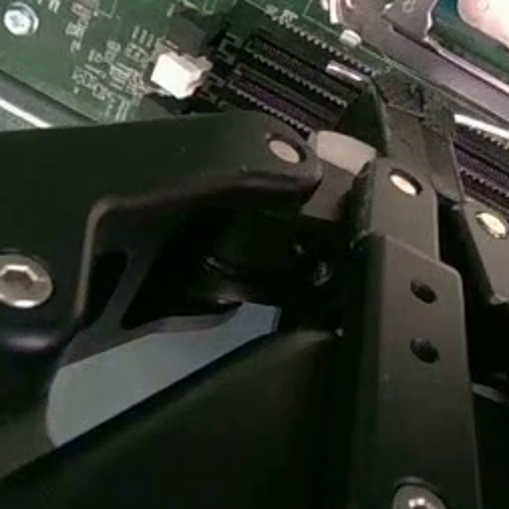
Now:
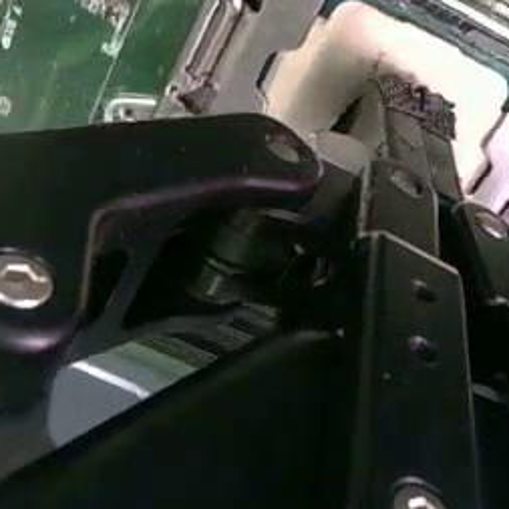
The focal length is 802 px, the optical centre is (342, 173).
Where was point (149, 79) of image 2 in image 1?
out of view
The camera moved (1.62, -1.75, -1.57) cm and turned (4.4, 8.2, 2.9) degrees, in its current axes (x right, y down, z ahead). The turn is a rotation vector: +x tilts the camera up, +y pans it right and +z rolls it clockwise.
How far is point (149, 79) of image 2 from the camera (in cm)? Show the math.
In image 1: out of view, so can't triangulate
Estimated depth: about 16.9 cm
